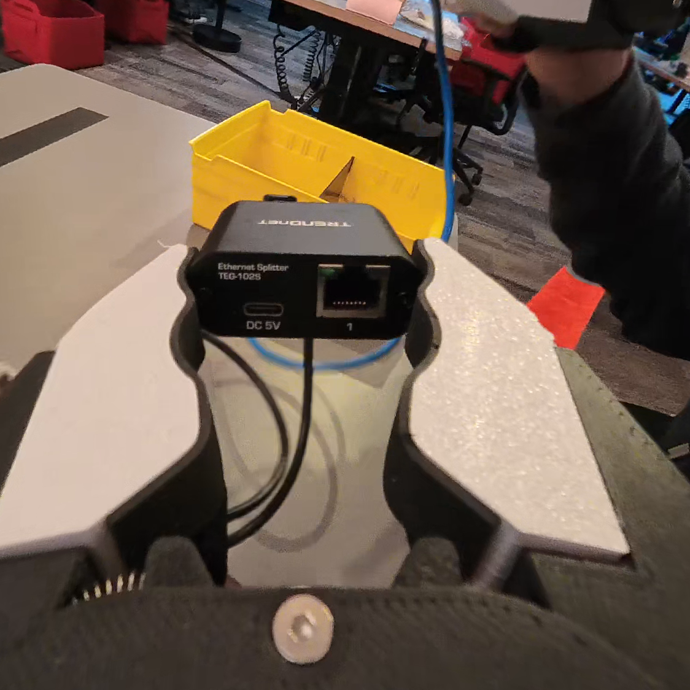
> closest to cam between the spot at 541,379 and the black switch at 301,274?
The spot at 541,379.
> Verify: the spot at 434,197 has smaller depth from the camera than the spot at 670,307. True or false?
False.
> Range to the spot at 536,271? No need to be exact.
Roughly 2357 mm.
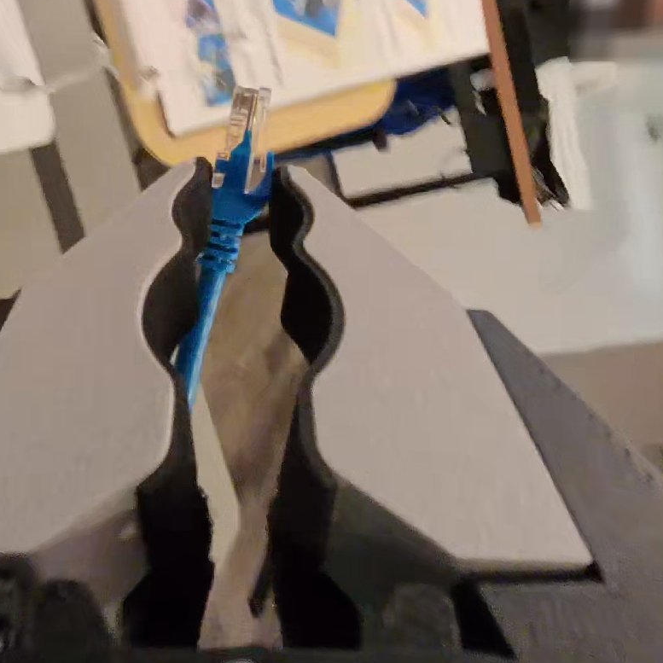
> closest to cam between the spot at 235,299 and the spot at 448,516?
The spot at 448,516.
> Verify: the spot at 163,221 has smaller depth from the camera than the spot at 157,543. True or false?
False.
> Range to the spot at 402,609? No need to be exact.
Roughly 65 mm.
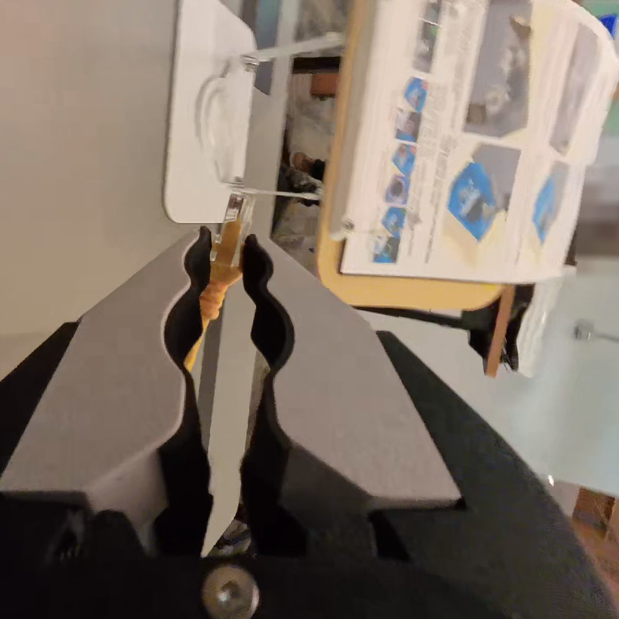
> closest to cam between the spot at 262,64 and the spot at 518,491?
The spot at 518,491.
> Verify: the stand at 468,112 has smaller depth from the camera than the spot at 1,335. True or false?
False.
> Range to the spot at 488,483? No need to be exact.
Roughly 73 mm.
